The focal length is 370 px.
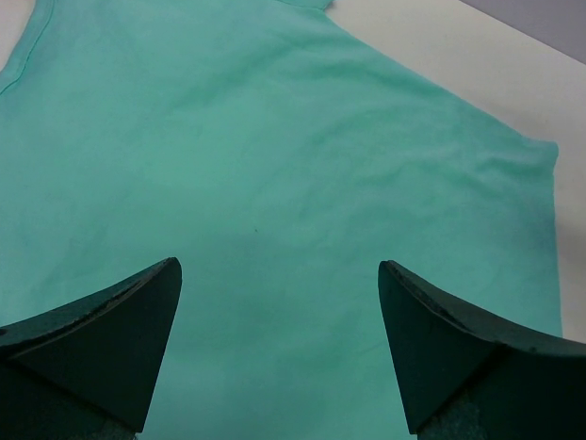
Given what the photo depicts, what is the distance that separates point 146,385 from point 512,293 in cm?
38.9

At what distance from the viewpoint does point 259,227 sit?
0.30m

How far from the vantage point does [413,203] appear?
0.37m

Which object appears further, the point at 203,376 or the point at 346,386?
the point at 346,386

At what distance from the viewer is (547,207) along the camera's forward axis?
463 millimetres

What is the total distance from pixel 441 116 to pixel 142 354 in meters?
0.43

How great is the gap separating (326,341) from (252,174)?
0.487 ft

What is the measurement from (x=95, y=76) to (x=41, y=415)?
288 millimetres

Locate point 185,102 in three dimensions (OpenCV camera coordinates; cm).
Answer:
(-9.1, -9.9, 31.2)

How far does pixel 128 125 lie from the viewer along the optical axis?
11.29 inches

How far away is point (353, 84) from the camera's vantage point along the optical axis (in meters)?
0.40

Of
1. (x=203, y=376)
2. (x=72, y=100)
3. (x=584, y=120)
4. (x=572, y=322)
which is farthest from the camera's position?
(x=584, y=120)

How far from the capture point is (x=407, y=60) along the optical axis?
45.2cm

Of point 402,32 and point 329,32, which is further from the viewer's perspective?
point 402,32

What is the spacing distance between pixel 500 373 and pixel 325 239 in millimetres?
259

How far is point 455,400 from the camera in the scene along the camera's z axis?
79 millimetres

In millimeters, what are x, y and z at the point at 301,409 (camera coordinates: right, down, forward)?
(6, 137, 265)

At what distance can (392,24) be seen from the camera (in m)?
0.47

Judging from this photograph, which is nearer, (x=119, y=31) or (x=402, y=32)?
(x=119, y=31)

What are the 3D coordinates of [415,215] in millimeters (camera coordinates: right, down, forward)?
(122, -5, 369)

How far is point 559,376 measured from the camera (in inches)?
1.89

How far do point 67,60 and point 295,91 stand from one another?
7.61 inches

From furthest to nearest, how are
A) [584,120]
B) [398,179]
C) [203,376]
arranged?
1. [584,120]
2. [398,179]
3. [203,376]
